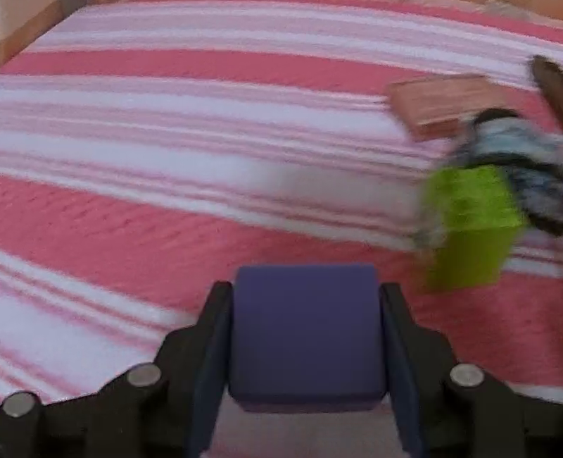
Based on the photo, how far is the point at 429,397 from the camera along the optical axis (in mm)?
75

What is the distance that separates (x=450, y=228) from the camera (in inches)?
5.49

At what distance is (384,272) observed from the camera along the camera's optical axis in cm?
17.4

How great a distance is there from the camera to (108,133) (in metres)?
0.254

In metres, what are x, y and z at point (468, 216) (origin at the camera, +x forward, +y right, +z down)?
(0.140, 0.065, -0.003)

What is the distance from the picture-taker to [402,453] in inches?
4.90

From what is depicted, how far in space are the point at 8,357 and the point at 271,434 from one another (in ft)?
0.376

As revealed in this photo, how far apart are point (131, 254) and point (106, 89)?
16.9 centimetres

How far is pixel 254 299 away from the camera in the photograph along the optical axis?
110 mm

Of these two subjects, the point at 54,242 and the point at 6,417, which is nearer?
the point at 6,417

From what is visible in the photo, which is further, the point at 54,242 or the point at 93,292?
the point at 54,242

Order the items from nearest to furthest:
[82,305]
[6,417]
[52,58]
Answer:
[6,417], [82,305], [52,58]

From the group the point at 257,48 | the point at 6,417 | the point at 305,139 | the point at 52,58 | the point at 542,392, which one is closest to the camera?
the point at 6,417

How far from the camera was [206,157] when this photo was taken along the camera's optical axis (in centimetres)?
23.1

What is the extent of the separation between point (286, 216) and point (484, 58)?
23.2 centimetres

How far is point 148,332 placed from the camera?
0.161 meters

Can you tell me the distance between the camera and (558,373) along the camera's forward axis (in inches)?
5.29

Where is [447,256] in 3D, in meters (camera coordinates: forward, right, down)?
(0.148, 0.060, 0.011)

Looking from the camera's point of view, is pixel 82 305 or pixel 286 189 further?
pixel 286 189

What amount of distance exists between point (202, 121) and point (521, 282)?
0.198 metres

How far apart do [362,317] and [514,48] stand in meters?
0.333

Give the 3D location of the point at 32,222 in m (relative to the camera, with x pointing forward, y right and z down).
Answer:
(0.205, -0.135, -0.001)

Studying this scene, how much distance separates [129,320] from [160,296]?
0.055ft
